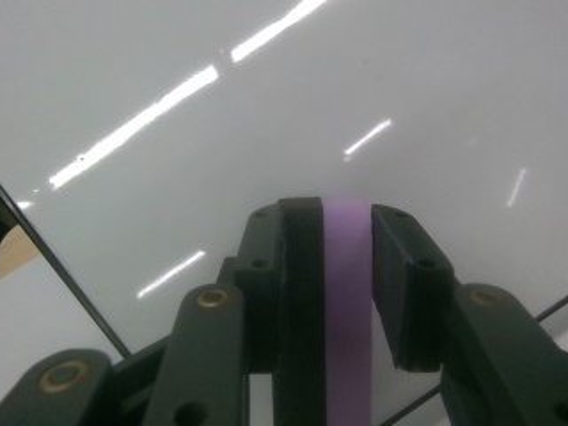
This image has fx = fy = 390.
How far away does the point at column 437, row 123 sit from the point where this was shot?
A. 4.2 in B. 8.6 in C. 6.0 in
C.
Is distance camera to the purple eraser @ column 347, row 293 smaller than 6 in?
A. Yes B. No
A.
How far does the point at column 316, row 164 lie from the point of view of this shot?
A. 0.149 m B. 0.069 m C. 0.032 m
A.
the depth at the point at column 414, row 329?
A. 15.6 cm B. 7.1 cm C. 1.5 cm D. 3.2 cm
B.
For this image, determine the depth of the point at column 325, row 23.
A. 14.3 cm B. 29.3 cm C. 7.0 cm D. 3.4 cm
A.
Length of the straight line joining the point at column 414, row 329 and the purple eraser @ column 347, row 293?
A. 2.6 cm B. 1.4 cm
A.
